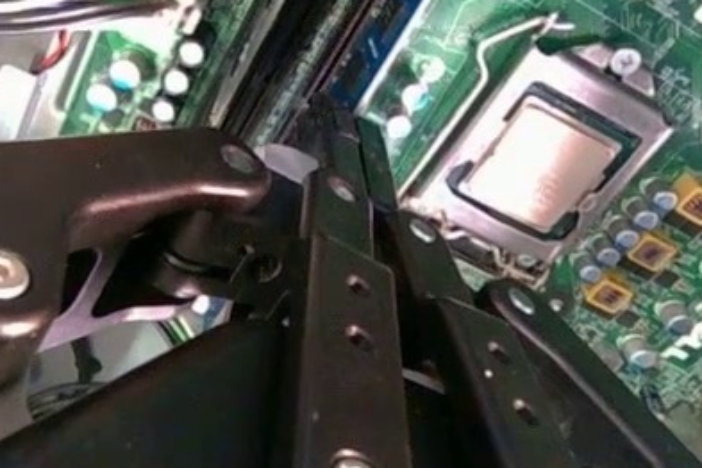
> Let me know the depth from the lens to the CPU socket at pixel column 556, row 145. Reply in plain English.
From where the picture was taken, the CPU socket at pixel column 556, row 145 is about 7.2 inches away.
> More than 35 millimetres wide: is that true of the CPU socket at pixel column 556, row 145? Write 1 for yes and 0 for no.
1
